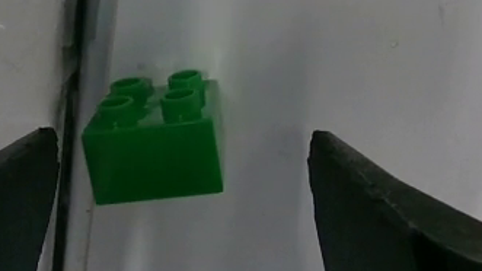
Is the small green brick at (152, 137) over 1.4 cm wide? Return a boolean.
True
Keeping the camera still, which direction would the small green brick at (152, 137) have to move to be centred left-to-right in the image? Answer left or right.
Right.
